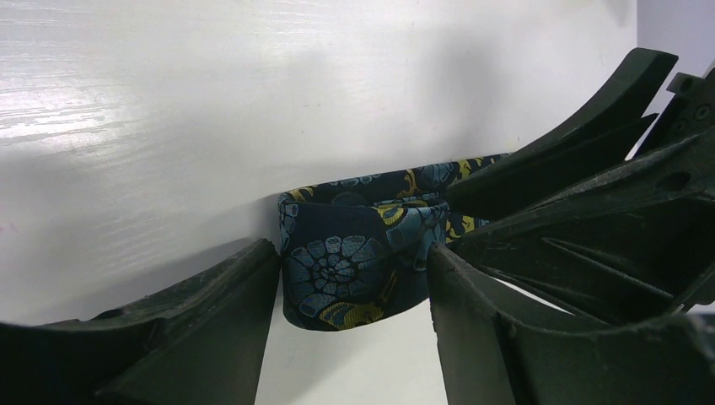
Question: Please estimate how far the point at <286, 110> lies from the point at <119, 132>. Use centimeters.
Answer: 6.7

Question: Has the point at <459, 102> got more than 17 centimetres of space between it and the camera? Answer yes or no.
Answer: yes

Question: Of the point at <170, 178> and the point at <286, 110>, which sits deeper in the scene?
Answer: point at <286, 110>

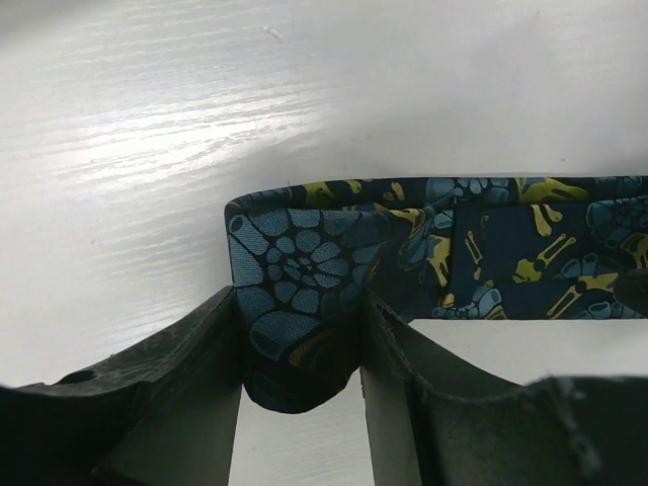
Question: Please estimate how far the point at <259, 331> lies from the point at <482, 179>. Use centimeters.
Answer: 12.5

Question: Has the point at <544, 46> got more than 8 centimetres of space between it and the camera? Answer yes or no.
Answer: yes

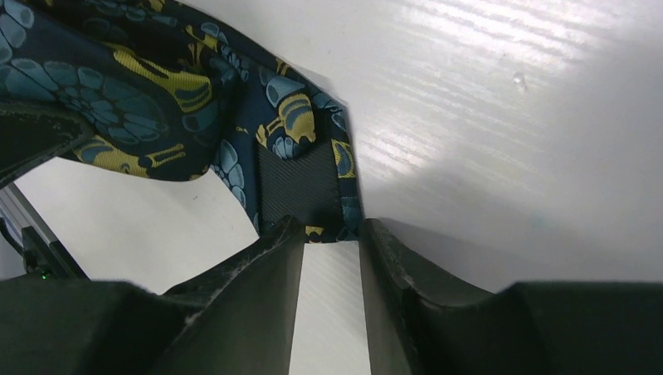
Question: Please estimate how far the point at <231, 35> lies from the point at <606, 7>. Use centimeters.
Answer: 14.5

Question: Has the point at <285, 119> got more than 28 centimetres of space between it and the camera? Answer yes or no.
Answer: no

